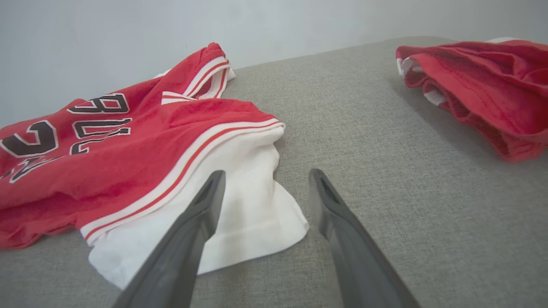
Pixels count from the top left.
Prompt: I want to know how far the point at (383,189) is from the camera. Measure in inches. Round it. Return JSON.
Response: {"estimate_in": 6}

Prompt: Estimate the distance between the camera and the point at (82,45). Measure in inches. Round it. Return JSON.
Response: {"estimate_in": 18}

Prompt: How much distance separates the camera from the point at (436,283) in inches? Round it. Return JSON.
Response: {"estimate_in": 4}

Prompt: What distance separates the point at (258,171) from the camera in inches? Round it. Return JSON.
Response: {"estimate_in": 6}

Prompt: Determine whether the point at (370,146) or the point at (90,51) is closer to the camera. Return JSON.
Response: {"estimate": "point at (370,146)"}

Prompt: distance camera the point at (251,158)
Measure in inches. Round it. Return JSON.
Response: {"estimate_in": 6}

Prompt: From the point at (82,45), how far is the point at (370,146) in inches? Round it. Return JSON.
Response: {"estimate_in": 26}

